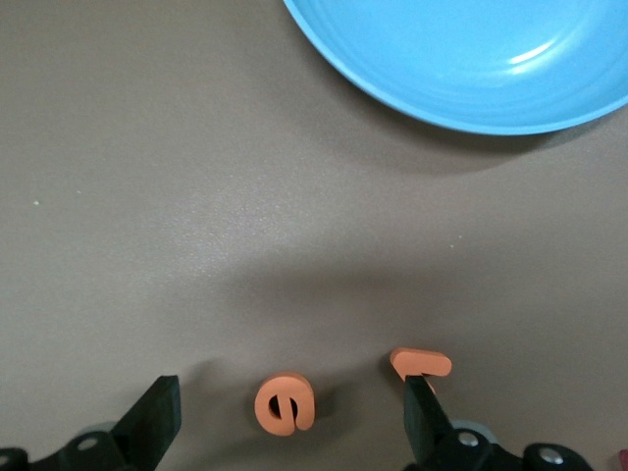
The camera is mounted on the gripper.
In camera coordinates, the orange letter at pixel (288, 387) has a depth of 163 millimetres.
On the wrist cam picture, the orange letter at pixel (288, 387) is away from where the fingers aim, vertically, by 1 millimetre down.
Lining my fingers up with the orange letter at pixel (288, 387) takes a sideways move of 2 millimetres to the left.
